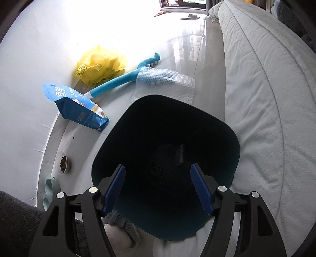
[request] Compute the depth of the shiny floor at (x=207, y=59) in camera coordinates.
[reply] Approx. 0.612 m
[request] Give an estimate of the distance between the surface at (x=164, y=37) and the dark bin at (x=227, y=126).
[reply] Approx. 1.007 m
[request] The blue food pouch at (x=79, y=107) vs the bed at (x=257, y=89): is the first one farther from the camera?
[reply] Yes
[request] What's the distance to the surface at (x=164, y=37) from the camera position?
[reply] Approx. 0.789 m
